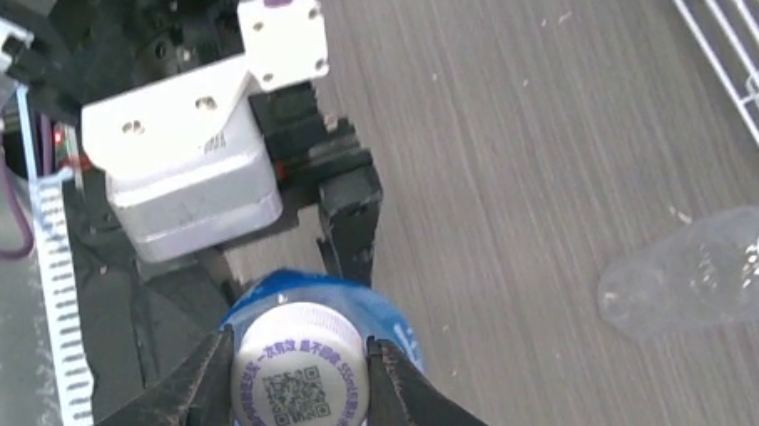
Starting at the camera, which would the arm touch after the longer straight move, the plain bottle seen at (739,266) or the white cap seen at (301,383)?
A) the plain bottle
B) the white cap
-> A
To touch the plain bottle seen at (739,266), would the camera have to travel farther than the white cap seen at (301,383) is from it?
A) yes
B) no
-> A
Mirror the photo across its vertical centre line. From the white cap seen at (301,383), which way is the plain bottle seen at (739,266) now, right or left?
A) left
B) right
-> A
For a viewer looking at a mirror reflection of this photo, which item sits on the left-hand side, the plain bottle seen at (739,266) or the white cap seen at (301,383)?
A) the white cap
B) the plain bottle
-> B
A graduated filter darkens the photo progressively toward its bottom edge. Which of the plain bottle seen at (739,266) or the white cap seen at (301,383) gets darkened more?
A) the plain bottle
B) the white cap
-> B
With y pointing up, when moving the mouse from the plain bottle seen at (739,266) to the white cap seen at (301,383), is the vertical offset negative or positive?
A) negative
B) positive
-> A
